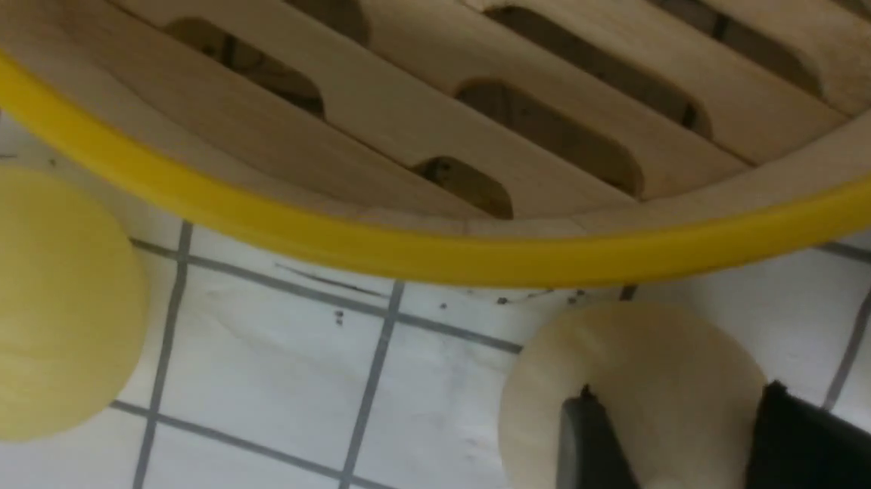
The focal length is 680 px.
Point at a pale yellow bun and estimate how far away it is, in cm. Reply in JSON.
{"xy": [14, 302], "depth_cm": 12.3}
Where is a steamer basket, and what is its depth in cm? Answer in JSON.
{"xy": [362, 252], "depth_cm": 8.8}
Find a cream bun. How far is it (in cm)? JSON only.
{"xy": [664, 363], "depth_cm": 11.9}
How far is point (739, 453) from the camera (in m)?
0.12
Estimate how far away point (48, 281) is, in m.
0.13
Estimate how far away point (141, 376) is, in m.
0.16
